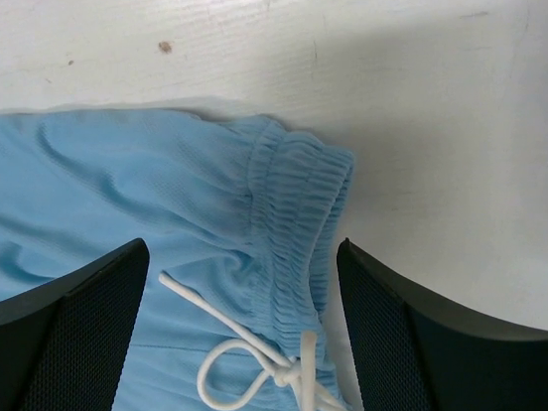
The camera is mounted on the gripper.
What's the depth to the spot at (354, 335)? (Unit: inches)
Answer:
4.8 in.
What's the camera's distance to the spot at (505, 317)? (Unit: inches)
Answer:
9.4 in.
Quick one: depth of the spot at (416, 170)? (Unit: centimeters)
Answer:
20.4 cm.
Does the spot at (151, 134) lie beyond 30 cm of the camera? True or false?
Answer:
False.
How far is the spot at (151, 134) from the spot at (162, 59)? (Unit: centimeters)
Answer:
4.0 cm.
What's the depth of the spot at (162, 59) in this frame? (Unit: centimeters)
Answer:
19.6 cm.
